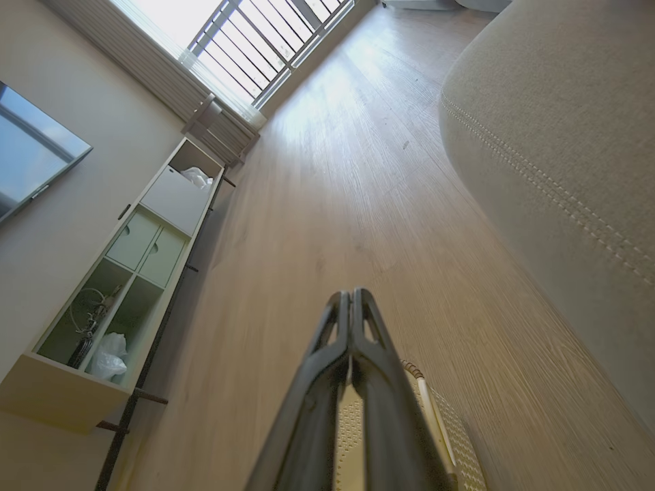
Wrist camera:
I'd like to know which is nearer the camera: the spot at x=549, y=95 or the spot at x=559, y=456.
the spot at x=549, y=95

how far away is the spot at x=19, y=78 from the spot at x=99, y=172
~0.78 meters

What distance is the spot at x=172, y=298 from the camera at?
~2.05 meters

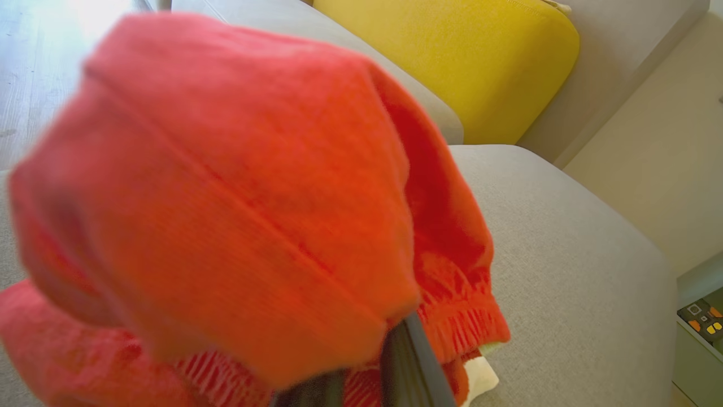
I'd like to know which is nearer the camera: the spot at x=605, y=227 or the spot at x=613, y=261.
the spot at x=613, y=261

how far away is the large grey upholstered seat seen at x=564, y=254 from the spot at x=592, y=49
~0.78 meters

What distance is the large grey upholstered seat seen at x=564, y=254 from the camera at?
~0.36 meters

